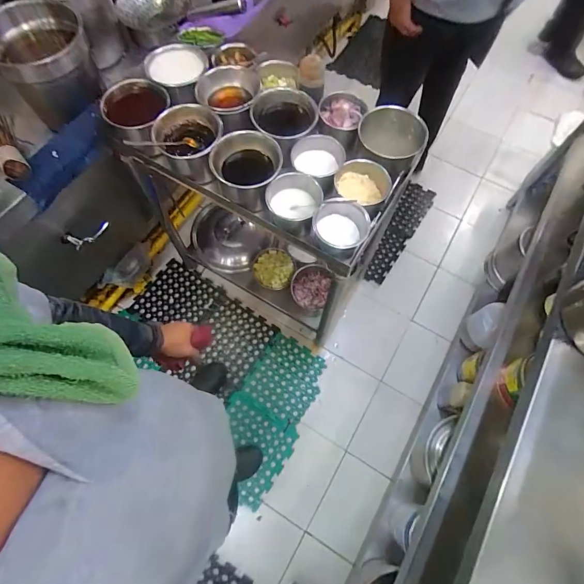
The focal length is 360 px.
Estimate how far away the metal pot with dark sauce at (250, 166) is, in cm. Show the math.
Opposite edges: (250, 130), (251, 212)
Physical size across the view ≈ 18.4 cm
Size in pixels = sqrt((251 - 250)^2 + (212 - 130)^2) = 82 px
Distance from the camera = focal length * physical size / size in pixels = 360 * 18.4 / 82 = 80.8 cm
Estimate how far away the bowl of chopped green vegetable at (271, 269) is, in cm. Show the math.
Opposite edges: (274, 247), (274, 291)
Physical size across the view ≈ 16.6 cm
Size in pixels = 291 - 247 = 44 px
Distance from the camera = focal length * physical size / size in pixels = 360 * 16.6 / 44 = 135.8 cm
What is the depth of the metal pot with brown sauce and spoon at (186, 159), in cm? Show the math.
Opposite edges: (197, 104), (197, 183)
Physical size across the view ≈ 18.5 cm
Size in pixels = 183 - 104 = 79 px
Distance from the camera = focal length * physical size / size in pixels = 360 * 18.5 / 79 = 84.3 cm
